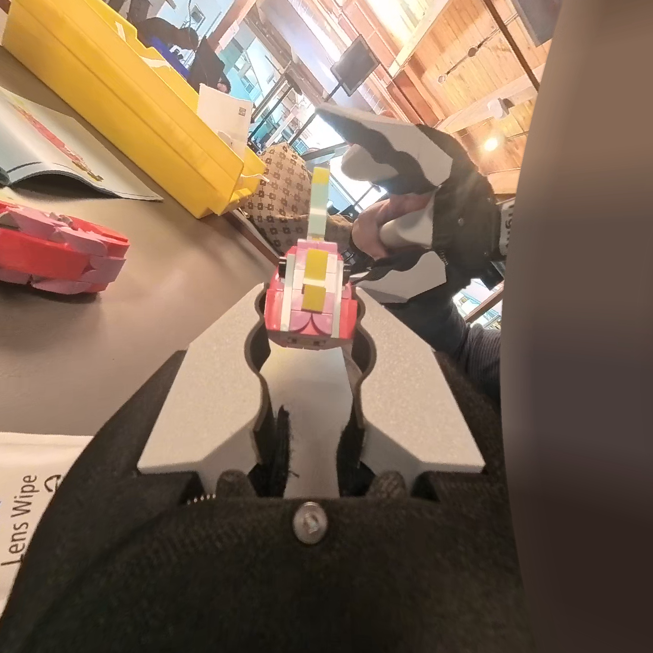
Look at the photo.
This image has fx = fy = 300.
the studded red-pink brick fish seen at (311,301) distance from lens - 108mm
the yellow bin seen at (119,88) distance from viewpoint - 327mm
the spot at (386,398) vs the spot at (146,151) closest - The spot at (386,398)
the spot at (329,253) depth value - 116mm
camera-nearest of the spot at (414,17) and the spot at (178,66) - The spot at (178,66)
larger camera distance the spot at (381,352) or the spot at (241,101) - The spot at (241,101)
